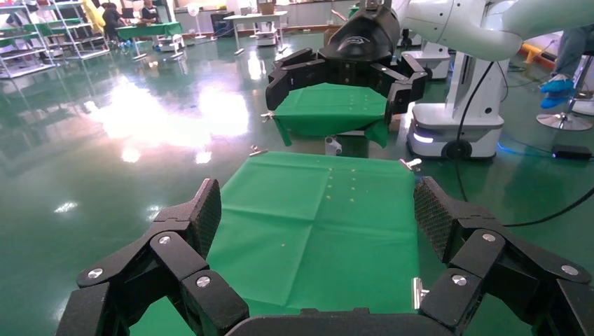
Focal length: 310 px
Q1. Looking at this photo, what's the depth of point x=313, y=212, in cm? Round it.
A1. around 86 cm

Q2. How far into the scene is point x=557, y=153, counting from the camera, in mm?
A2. around 1646 mm

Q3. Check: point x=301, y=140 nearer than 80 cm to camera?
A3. no

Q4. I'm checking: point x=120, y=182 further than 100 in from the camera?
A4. no

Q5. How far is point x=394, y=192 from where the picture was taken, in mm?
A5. around 931 mm

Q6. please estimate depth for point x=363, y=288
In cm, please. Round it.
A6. around 65 cm

